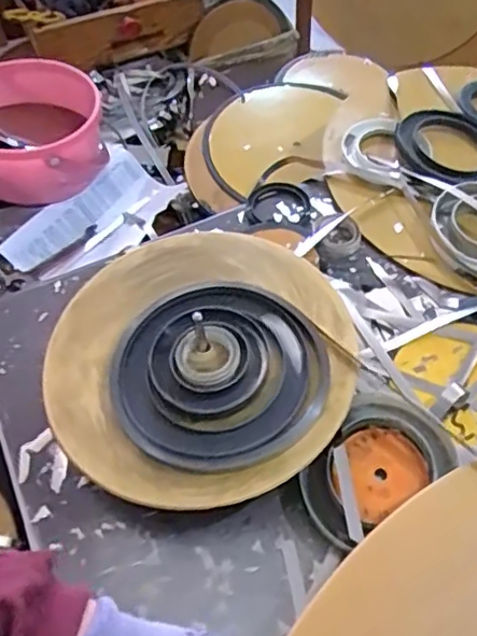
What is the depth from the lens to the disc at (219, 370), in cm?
60.8
